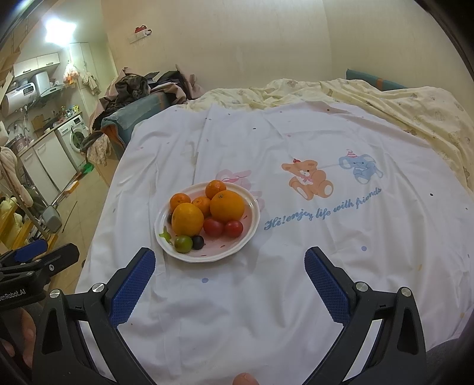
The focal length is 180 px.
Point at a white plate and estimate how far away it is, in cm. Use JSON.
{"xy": [216, 249], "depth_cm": 30.1}
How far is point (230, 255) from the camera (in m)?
0.284
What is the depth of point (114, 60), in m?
1.076
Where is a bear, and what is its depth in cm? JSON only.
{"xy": [308, 182], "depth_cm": 37.0}
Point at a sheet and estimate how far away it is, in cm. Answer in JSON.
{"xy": [336, 178], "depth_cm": 36.0}
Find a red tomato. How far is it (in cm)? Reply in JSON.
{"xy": [234, 227], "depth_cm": 30.3}
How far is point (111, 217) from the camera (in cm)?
34.8
